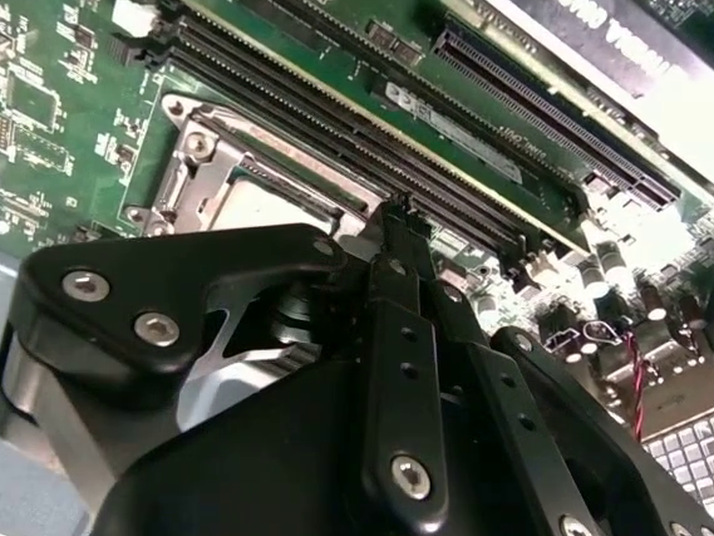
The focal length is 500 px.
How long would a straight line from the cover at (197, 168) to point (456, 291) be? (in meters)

0.103 metres

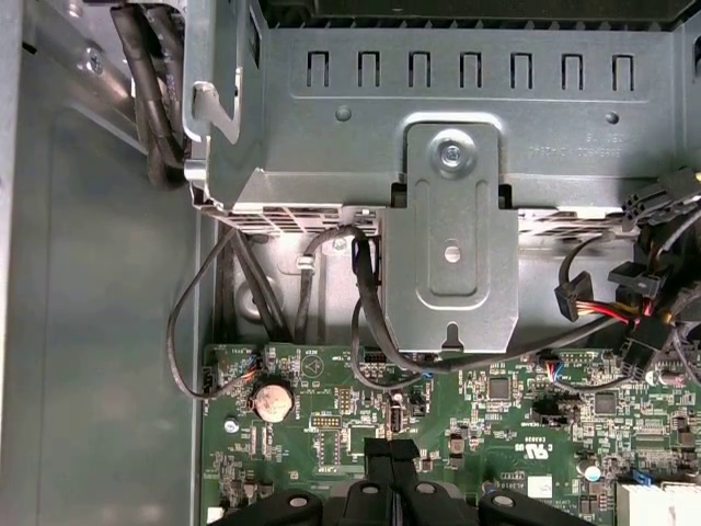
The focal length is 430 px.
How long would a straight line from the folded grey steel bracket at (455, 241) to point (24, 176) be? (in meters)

0.131 metres

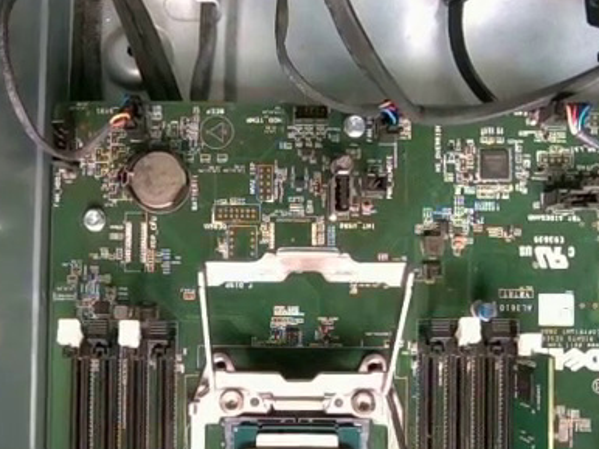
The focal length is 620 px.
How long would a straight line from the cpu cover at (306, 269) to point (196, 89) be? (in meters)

0.084 metres

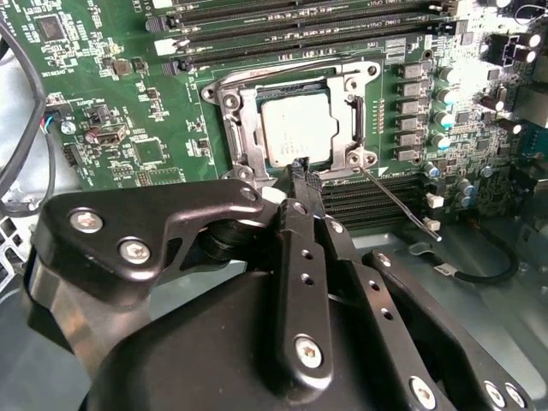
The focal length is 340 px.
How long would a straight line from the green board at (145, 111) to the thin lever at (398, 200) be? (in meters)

0.169 metres

